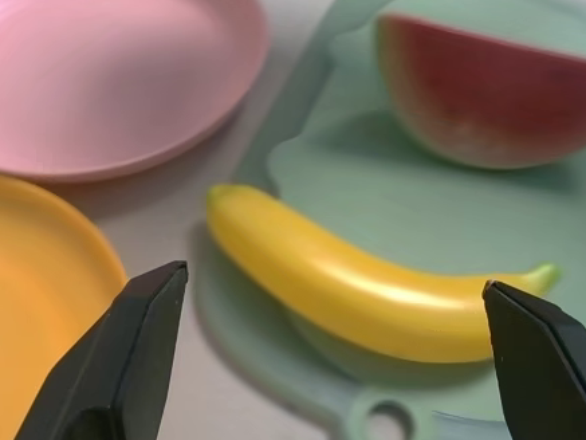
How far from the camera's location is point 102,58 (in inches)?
12.69

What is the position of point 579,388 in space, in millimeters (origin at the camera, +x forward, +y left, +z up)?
(83, -46, -27)

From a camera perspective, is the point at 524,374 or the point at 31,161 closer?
the point at 524,374

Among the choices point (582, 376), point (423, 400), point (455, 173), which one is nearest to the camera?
point (582, 376)

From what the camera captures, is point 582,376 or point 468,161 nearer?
point 582,376

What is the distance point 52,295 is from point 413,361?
161 millimetres

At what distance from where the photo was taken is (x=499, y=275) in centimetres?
22.5

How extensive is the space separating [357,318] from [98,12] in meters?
0.26

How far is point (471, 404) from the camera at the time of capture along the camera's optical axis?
21.2 centimetres

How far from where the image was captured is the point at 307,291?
0.21 metres

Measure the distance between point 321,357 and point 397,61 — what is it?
5.46 inches

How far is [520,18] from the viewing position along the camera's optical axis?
14.48 inches

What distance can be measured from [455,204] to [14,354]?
21.7cm

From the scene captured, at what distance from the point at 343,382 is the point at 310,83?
7.10 inches

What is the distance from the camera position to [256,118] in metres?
0.30

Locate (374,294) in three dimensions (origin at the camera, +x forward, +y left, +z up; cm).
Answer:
(20.2, -3.1, -2.9)

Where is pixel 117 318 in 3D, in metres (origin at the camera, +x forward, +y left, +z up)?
(0.095, 0.032, -0.018)

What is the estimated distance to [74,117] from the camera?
29.6 centimetres

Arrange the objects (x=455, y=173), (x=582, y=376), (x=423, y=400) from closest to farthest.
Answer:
(x=582, y=376) < (x=423, y=400) < (x=455, y=173)

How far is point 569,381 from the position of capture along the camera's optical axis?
0.09 metres

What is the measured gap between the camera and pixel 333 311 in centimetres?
20.6

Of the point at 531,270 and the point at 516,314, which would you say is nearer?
the point at 516,314

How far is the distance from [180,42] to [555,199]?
0.766 ft
